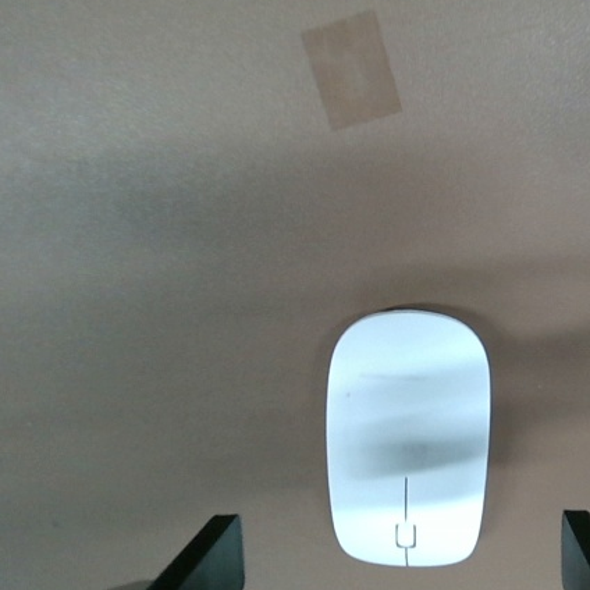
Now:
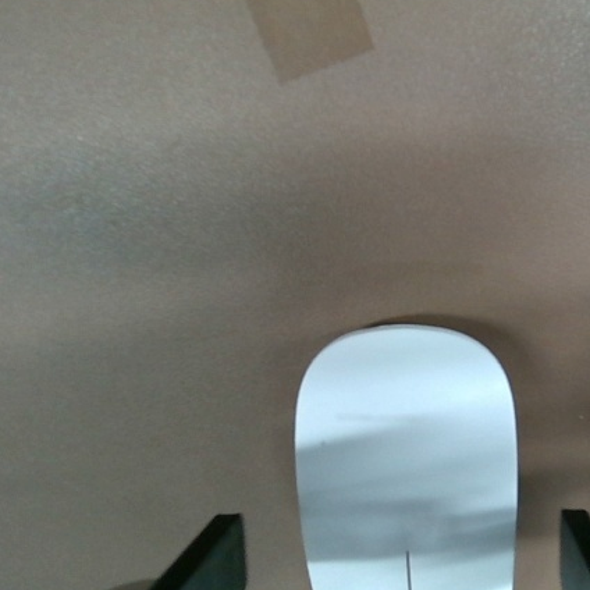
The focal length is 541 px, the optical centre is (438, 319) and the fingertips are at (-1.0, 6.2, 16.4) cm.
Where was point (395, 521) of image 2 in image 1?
[399, 452]
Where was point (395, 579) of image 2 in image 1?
[395, 500]
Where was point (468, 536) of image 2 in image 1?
[452, 466]
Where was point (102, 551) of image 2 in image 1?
[159, 477]
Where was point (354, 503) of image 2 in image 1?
[369, 439]
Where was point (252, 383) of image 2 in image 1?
[293, 349]
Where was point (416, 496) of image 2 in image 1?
[416, 433]
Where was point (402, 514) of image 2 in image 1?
[405, 447]
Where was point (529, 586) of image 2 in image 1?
[496, 516]
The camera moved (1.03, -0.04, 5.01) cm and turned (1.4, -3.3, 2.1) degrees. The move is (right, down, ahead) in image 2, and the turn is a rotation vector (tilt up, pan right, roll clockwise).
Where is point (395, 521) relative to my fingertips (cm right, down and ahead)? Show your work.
In image 1: (399, 452)
Lens distortion: small
With the camera's turn undone = (399, 452) rotated by (-1.4, 3.3, -2.1) degrees = (435, 467)
Parallax in y = 467 − 521 = -54 px
Pixels from centre = 467 − 319 = 148 px
Depth = (focal length × move down − pixels from centre × move ahead) / parallax = (541 × (-0.04) − 148 × 5.01) / (-54) = (-21.64 − 741.48) / (-54) = -763.12 / (-54) = 14.1 cm
Right of the camera = (x − centre x) × depth / focal length = (395 − 438) × 14.1 / 541 = -1.1 cm
Down from the camera = (y − centre y) × depth / focal length = (521 − 319) × 14.1 / 541 = 5.3 cm
From the fingertips = (right, down, depth) − fingertips = (-1.1, 5.3, 14.1) − (-1.0, 6.2, 16.4) = (-0.1, -0.9, -2.3) cm
Between the fingers? maybe
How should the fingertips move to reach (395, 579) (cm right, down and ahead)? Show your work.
In image 1: (395, 500)
Lens distortion: small
With the camera's turn undone = (395, 500) rotated by (-1.4, 3.3, -2.1) degrees = (433, 515)
Parallax in y = 515 − 579 = -64 px
Pixels from centre = 515 − 319 = 196 px
Depth = (focal length × move down − pixels from centre × move ahead) / parallax = (541 × (-0.04) − 196 × 5.01) / (-64) = (-21.64 − 981.96) / (-64) = -1003.6 / (-64) = 15.7 cm
Right of the camera = (x − centre x) × depth / focal length = (395 − 438) × 15.7 / 541 = -1.2 cm
Down from the camera = (y − centre y) × depth / focal length = (579 − 319) × 15.7 / 541 = 7.5 cm
From the fingertips = (right, down, depth) − fingertips = (-1.2, 7.5, 15.7) − (-1.0, 6.2, 16.4) = (-0.2, 1.3, -0.7) cm
Between the fingers? maybe
